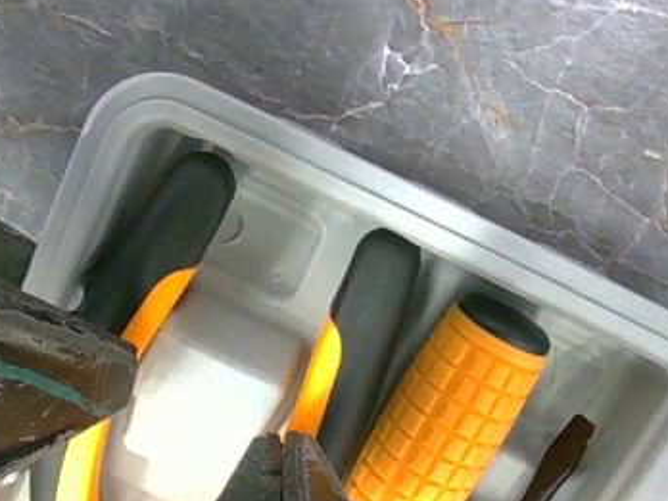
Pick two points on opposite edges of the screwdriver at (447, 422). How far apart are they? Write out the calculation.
Physical size ≈ 2.1 cm
Endpoints: (394, 391), (496, 452)
Size in pixels = √((496 - 394)² + (452 - 391)²) = 119 px
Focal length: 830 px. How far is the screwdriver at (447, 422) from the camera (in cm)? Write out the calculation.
Depth = focal length · physical size / size in pixels = 830 · 2.1 / 119 = 14.6 cm
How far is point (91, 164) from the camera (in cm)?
14.1
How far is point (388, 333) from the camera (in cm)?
14.5
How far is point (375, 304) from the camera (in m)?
0.144
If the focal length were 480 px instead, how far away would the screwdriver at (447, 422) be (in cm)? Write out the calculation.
Depth = focal length · physical size / size in pixels = 480 · 2.1 / 119 = 8.5 cm
